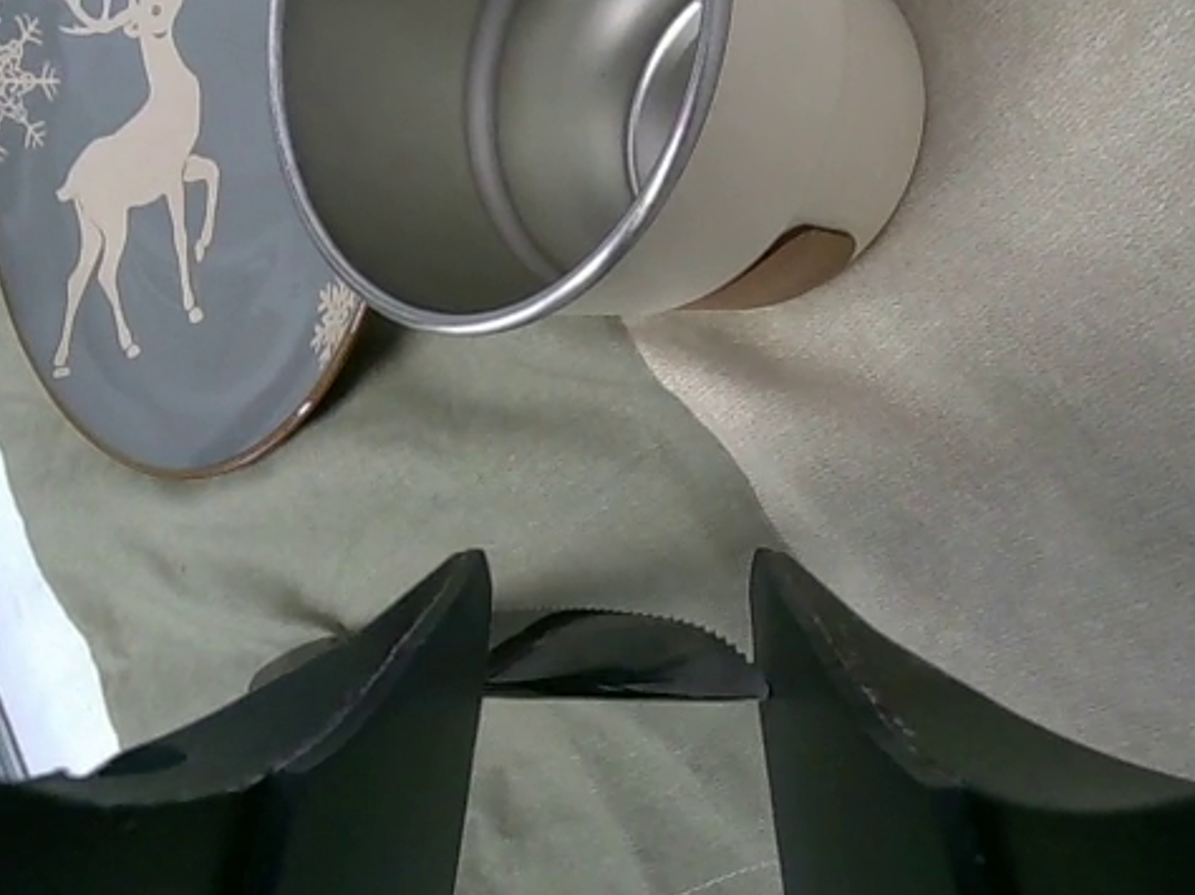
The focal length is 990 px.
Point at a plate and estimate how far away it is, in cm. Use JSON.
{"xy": [182, 313], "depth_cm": 29.2}
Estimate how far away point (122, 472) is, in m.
0.32
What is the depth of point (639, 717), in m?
0.21
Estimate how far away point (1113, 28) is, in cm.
14.5
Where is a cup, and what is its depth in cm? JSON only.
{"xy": [586, 79], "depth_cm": 19.2}
